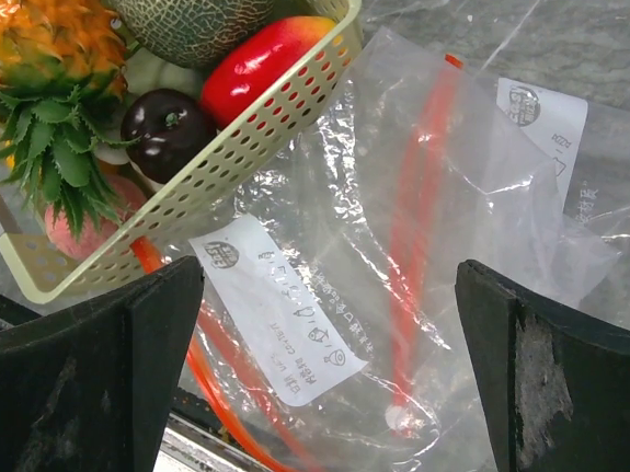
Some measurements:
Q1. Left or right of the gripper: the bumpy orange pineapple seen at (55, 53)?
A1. Left.

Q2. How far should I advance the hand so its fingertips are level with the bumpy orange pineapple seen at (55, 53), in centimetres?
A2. 15.1 centimetres.

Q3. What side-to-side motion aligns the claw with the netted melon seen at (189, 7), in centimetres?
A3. Left: 9.7 centimetres.

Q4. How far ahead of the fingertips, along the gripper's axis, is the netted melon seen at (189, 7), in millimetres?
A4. 193 millimetres.

